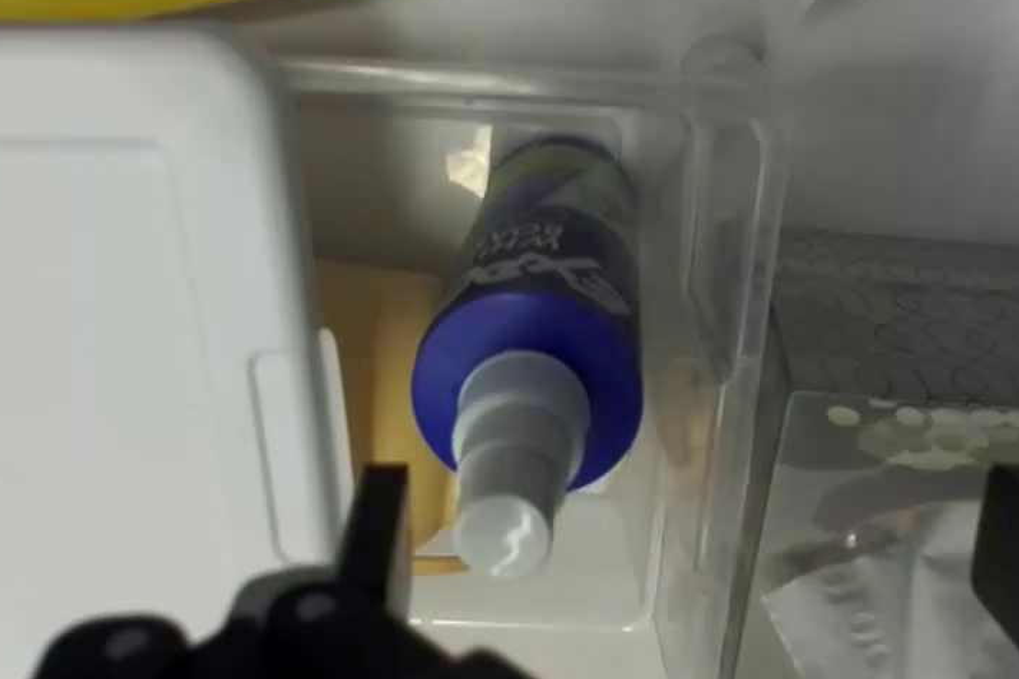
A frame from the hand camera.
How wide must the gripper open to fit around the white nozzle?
about 2.3cm
